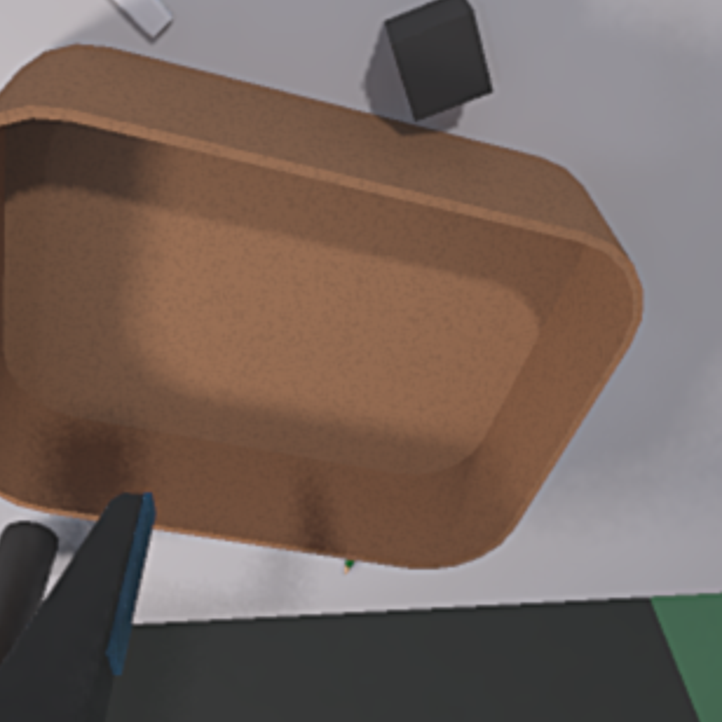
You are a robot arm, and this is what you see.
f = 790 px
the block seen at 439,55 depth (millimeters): 343
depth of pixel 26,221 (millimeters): 412
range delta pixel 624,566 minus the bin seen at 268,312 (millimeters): 168
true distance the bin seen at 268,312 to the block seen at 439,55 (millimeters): 177
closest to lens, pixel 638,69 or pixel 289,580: pixel 638,69
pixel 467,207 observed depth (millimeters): 339
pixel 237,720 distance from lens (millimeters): 782
